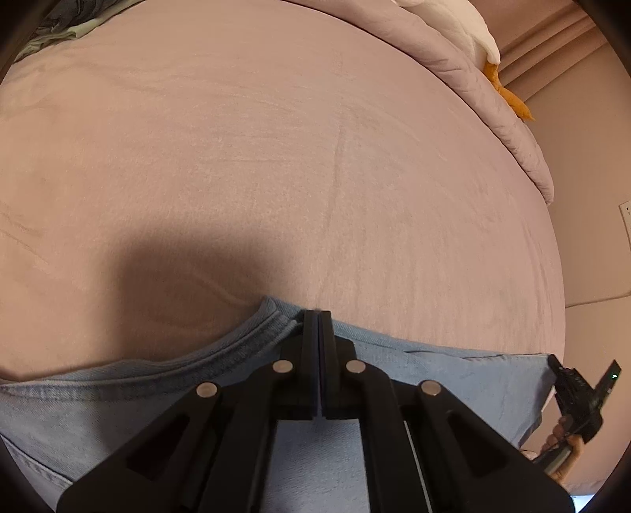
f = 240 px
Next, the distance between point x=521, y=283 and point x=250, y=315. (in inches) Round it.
14in

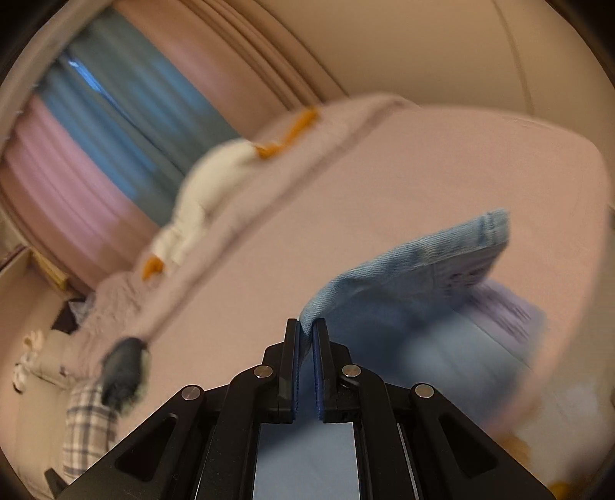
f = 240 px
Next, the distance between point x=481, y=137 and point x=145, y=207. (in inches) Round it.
66in

